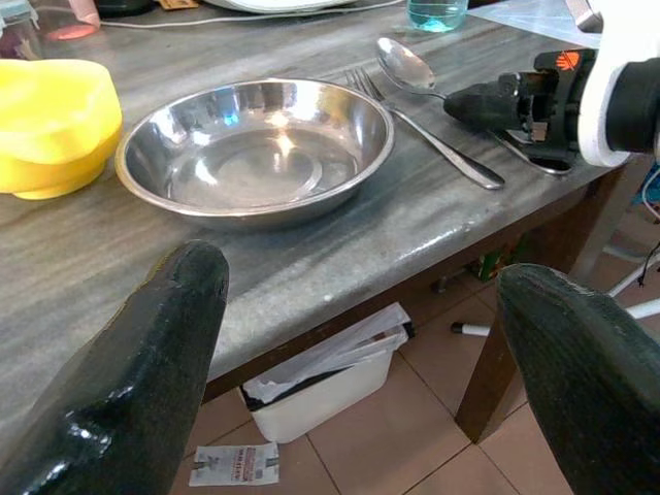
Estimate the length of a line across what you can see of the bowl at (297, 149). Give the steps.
Real span: about 15.3 cm
Endpoints: (117, 173), (394, 137)
Span in the image = sqrt((394 - 117)^2 + (173 - 137)^2) = 279 px
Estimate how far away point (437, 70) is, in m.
0.379
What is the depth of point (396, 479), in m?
0.790
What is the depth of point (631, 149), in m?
0.215
